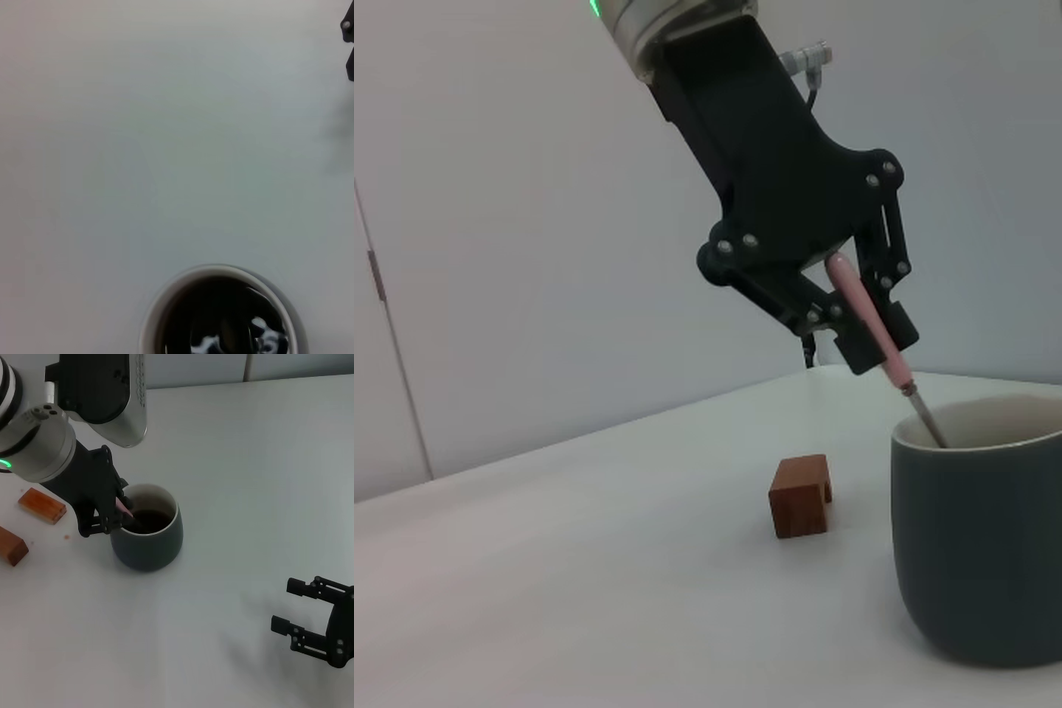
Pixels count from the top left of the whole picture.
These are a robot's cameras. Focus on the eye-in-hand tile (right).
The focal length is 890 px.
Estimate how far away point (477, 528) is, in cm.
67.2
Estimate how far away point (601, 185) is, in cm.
92.9
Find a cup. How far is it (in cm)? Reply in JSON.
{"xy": [1010, 547], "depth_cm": 34.4}
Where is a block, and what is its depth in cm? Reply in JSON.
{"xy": [800, 494], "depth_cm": 54.2}
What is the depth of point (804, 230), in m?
0.36
